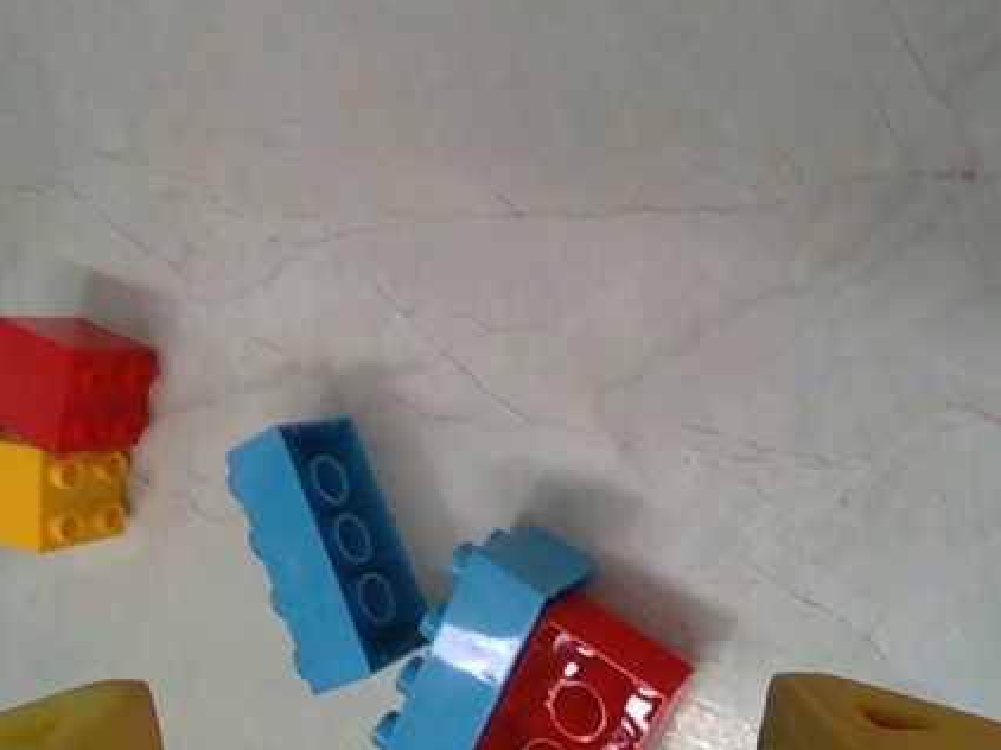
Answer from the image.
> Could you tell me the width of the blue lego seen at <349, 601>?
3.5 centimeters.
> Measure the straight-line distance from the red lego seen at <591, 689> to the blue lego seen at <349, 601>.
6.0 centimeters.
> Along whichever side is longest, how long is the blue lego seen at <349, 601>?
6.2 centimeters.
